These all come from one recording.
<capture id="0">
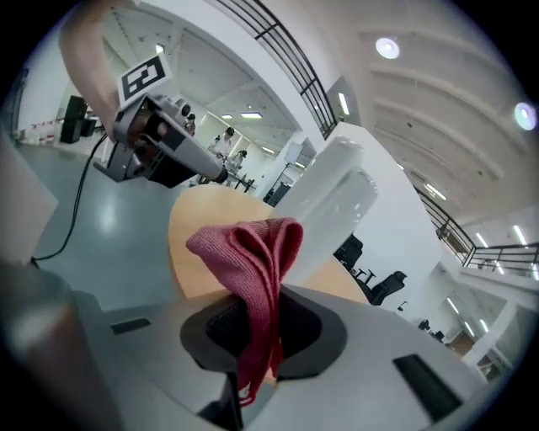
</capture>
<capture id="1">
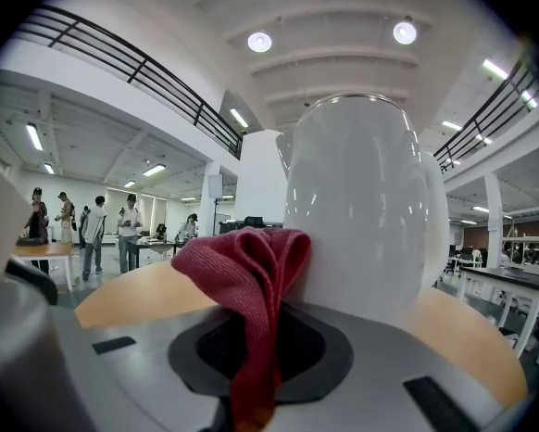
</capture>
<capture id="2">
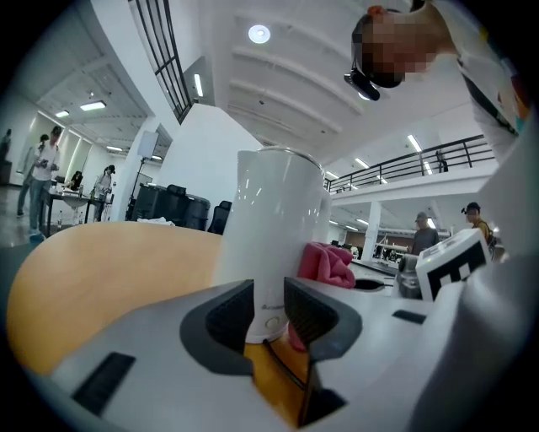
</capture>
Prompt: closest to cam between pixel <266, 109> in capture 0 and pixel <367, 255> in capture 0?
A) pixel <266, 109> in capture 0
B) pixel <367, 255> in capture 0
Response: B

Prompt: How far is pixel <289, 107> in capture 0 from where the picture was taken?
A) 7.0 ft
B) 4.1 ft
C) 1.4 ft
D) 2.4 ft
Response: A

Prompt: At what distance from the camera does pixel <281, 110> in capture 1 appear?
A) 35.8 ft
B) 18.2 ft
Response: B

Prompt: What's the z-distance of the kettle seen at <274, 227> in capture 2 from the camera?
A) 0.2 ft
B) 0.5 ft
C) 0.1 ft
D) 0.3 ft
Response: B

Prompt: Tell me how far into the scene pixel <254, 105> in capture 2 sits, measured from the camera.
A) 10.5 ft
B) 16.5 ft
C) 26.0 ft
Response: B

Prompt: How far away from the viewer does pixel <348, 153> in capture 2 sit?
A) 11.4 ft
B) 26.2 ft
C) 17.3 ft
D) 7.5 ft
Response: C

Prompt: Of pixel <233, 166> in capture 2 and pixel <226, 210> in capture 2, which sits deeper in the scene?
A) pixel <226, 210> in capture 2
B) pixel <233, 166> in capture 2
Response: B

